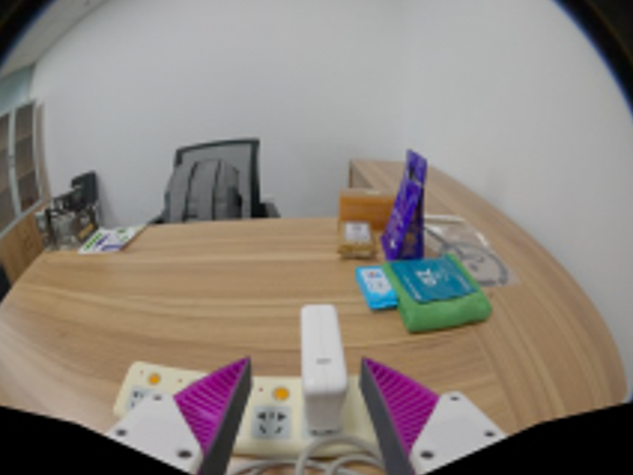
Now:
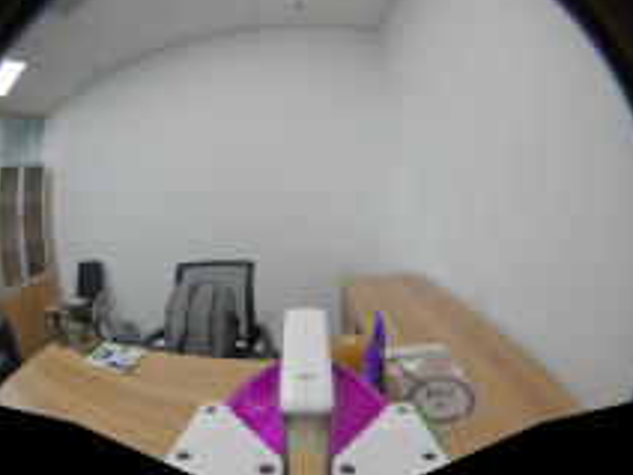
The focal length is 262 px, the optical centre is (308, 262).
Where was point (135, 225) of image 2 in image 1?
[130, 126]
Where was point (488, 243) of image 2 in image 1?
[502, 137]
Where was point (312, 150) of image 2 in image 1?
[319, 41]
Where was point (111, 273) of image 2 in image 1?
[106, 182]
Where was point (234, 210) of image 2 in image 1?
[235, 97]
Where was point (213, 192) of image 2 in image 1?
[213, 82]
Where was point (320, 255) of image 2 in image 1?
[325, 141]
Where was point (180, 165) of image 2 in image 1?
[178, 61]
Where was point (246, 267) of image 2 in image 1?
[250, 145]
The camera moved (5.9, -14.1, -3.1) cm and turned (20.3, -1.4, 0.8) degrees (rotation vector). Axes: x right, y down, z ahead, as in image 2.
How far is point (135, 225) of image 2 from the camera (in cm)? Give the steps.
Match in image 1: (130, 126)
Lens distortion: too large to triangulate
Estimated depth: about 159.5 cm
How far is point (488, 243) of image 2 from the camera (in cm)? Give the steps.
Match in image 1: (502, 137)
Lens distortion: too large to triangulate
Estimated depth: about 78.4 cm
